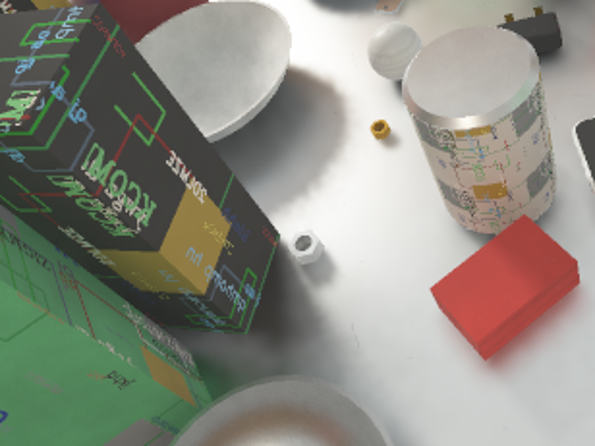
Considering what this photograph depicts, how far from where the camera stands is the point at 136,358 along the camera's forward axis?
36.1 cm

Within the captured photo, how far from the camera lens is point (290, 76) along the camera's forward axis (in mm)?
570

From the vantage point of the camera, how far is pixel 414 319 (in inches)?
16.05

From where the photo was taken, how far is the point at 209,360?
450mm

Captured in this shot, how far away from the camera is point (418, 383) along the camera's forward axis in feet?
1.266

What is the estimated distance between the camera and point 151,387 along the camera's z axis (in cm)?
36.7

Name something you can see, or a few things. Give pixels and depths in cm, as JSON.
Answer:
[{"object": "charger", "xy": [538, 29], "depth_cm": 46.9}, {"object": "box", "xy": [101, 165], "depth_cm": 33.1}]

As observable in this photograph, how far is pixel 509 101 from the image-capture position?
328 millimetres

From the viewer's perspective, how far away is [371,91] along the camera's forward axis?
0.525 meters
